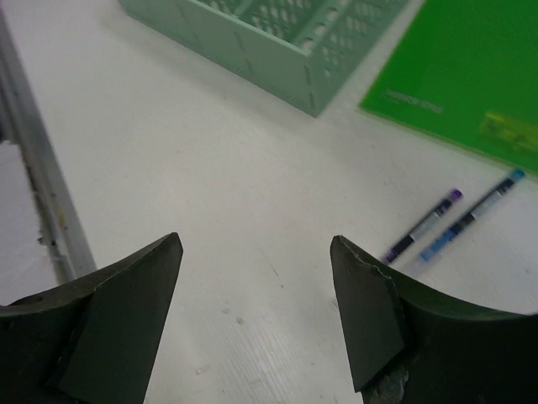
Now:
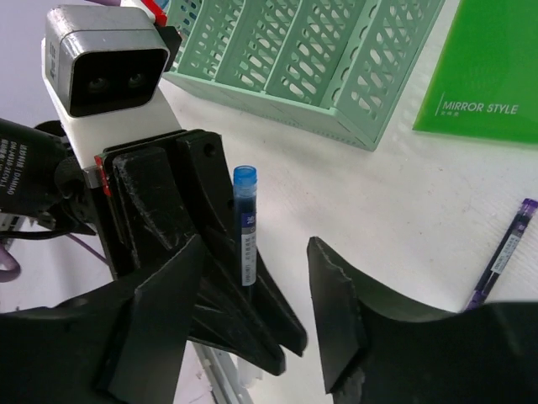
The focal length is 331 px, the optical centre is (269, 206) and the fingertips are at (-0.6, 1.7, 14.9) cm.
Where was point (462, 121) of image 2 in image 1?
[399, 110]
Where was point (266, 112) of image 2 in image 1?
[220, 49]
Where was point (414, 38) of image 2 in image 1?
[375, 29]
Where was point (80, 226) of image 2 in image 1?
out of view
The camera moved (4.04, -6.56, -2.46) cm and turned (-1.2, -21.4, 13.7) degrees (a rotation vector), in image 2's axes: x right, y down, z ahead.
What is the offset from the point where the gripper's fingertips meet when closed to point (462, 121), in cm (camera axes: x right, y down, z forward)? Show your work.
Same point in image 1: (399, 110)
Lens distortion: small
With the camera's turn undone = (399, 110) rotated by (1.2, 21.4, -13.7) degrees = (538, 25)
Shift in y = 25 - 121 = -96 px
Pixels from centre = 25 - 206 = -181 px
Depth = (focal length * move down - pixels from centre * move ahead) / shift = (331 * (-6.56) - (-181) * (-2.46)) / (-96) = (-2171.36 - 445.26) / (-96) = -2616.62 / (-96) = 27.3 cm
Right of the camera ≈ 16.2 cm
Down from the camera ≈ -7.1 cm
From the fingertips = (right, down, depth) - fingertips = (16.2, -7.1, 27.3) - (-0.6, 1.7, 14.9) = (16.8, -8.8, 12.4) cm
If I closed now, would that point be between the fingertips? no
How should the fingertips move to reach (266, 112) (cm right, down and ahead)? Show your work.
Same point in image 1: (220, 49)
Lens distortion: small
With the camera's turn undone = (220, 49) rotated by (1.2, 21.4, -13.7) degrees = (307, 43)
Shift in y = 43 - 112 = -69 px
Pixels from centre = 43 - 206 = -163 px
Depth = (focal length * move down - pixels from centre * move ahead) / shift = (331 * (-6.56) - (-163) * (-2.46)) / (-69) = (-2171.36 - 400.98) / (-69) = -2572.34 / (-69) = 37.3 cm
Right of the camera = (x - centre x) * depth / focal length = (266 - 269) * 37.3 / 331 = -0.3 cm
Down from the camera = (y - centre y) * depth / focal length = (112 - 206) * 37.3 / 331 = -10.6 cm
From the fingertips = (right, down, depth) - fingertips = (-0.3, -10.6, 37.3) - (-0.6, 1.7, 14.9) = (0.3, -12.3, 22.4) cm
If I closed now, would that point be between the fingertips? no
